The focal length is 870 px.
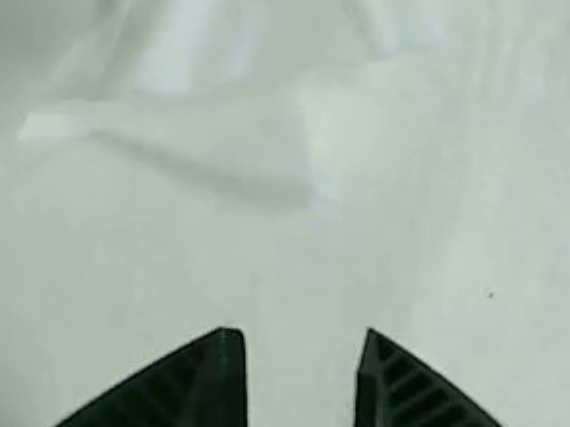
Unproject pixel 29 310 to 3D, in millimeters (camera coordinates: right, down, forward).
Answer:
(-69, 26, 235)

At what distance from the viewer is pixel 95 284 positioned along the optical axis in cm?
23.5

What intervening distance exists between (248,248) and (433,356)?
6.2 cm

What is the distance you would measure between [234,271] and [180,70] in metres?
0.055

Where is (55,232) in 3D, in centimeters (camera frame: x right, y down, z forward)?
(-6.1, 0.5, 23.2)

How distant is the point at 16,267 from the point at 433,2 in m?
0.130

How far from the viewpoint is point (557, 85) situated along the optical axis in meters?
0.234

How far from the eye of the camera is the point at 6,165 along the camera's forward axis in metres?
0.228

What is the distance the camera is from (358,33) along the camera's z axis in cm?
22.8

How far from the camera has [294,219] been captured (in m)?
0.236

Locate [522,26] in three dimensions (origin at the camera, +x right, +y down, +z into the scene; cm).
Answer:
(6.3, -4.9, 23.1)

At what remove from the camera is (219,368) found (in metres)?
0.127

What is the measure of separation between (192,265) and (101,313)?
1.10 inches

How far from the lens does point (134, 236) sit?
23.4 centimetres

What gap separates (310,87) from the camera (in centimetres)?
22.9

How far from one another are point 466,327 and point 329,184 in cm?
5.7

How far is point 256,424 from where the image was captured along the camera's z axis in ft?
0.806

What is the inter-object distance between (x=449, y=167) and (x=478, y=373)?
6.1 cm
